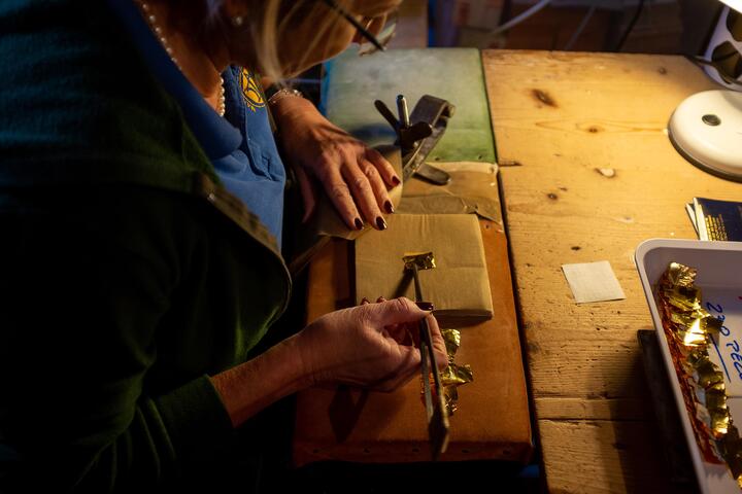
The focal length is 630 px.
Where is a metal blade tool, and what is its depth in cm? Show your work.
Position in the image: (428, 361)
Edge pixels: (417, 254), (436, 458)
Apparent size = sqrt((436 - 417)^2 + (458 - 254)^2) = 205 px
Real size ≈ 23.0 cm
Distance = focal length * real size / apparent size = 630 * 23.0 / 205 = 70.7 cm
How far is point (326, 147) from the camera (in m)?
0.956
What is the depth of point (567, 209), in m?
0.975
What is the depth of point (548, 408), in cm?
79.1
